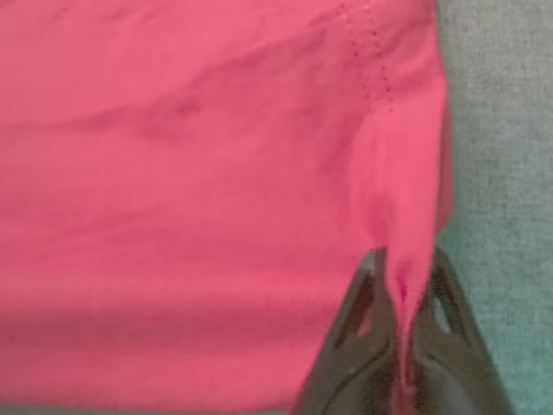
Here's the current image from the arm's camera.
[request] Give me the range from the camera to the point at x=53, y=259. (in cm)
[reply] around 15.1 cm
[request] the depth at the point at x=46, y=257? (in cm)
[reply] around 15.2 cm
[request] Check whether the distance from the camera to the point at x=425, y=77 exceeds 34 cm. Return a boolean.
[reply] false
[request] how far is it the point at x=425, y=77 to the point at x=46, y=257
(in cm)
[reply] around 10.6 cm
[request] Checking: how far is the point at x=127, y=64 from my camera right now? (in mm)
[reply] around 178 mm
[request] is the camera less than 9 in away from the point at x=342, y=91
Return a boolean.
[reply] true
